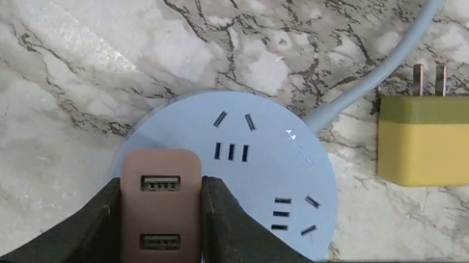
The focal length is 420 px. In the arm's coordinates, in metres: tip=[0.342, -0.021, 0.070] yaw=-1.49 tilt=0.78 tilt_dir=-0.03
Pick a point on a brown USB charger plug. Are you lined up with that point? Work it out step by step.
Brown USB charger plug: pixel (161, 172)
Where the gripper would land if lowered vertically: (163, 187)
Error right in the picture ≈ -0.001 m
Error up in the picture ≈ 0.009 m
Picture right, in the arm's axes = (cos(yaw), sin(yaw)) = (cos(-1.49), sin(-1.49)) = (0.081, -0.997)
Picture up, in the arm's axes = (-sin(yaw), cos(yaw)) = (0.997, 0.081)
Move = error right × picture right + error up × picture up = -0.001 × (0.081, -0.997) + 0.009 × (0.997, 0.081) = (0.009, 0.002) m
Target = tip + move = (0.342, -0.021) + (0.009, 0.002) = (0.351, -0.019) m
Length of the move = √(0.009² + 0.002²) = 0.009 m
Lined up (within 0.02 m)? 0.009 < 0.02, so yes
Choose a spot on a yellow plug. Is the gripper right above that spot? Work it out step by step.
Yellow plug: pixel (428, 124)
Where the gripper would land if lowered vertically: (163, 187)
Error right in the picture ≈ 0.130 m
Error up in the picture ≈ 0.019 m
Picture right, in the arm's axes = (cos(yaw), sin(yaw)) = (cos(-1.49), sin(-1.49)) = (0.081, -0.997)
Picture up, in the arm's axes = (-sin(yaw), cos(yaw)) = (0.997, 0.081)
Move = error right × picture right + error up × picture up = 0.130 × (0.081, -0.997) + 0.019 × (0.997, 0.081) = (0.029, -0.128) m
Target = tip + move = (0.342, -0.021) + (0.029, -0.128) = (0.371, -0.149) m
Length of the move = √(0.029² + (-0.128)²) = 0.131 m
Lined up (within 0.02 m)? 0.131 ≥ 0.02, so no
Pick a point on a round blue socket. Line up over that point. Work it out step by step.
Round blue socket: pixel (258, 149)
Where the gripper would land if lowered vertically: (163, 187)
Error right in the picture ≈ 0.046 m
Error up in the picture ≈ 0.008 m
Picture right, in the arm's axes = (cos(yaw), sin(yaw)) = (cos(-1.49), sin(-1.49)) = (0.081, -0.997)
Picture up, in the arm's axes = (-sin(yaw), cos(yaw)) = (0.997, 0.081)
Move = error right × picture right + error up × picture up = 0.046 × (0.081, -0.997) + 0.008 × (0.997, 0.081) = (0.012, -0.045) m
Target = tip + move = (0.342, -0.021) + (0.012, -0.045) = (0.354, -0.066) m
Length of the move = √(0.012² + (-0.045)²) = 0.047 m
Lined up already (within 0.02 m)? 0.047 ≥ 0.02, so no
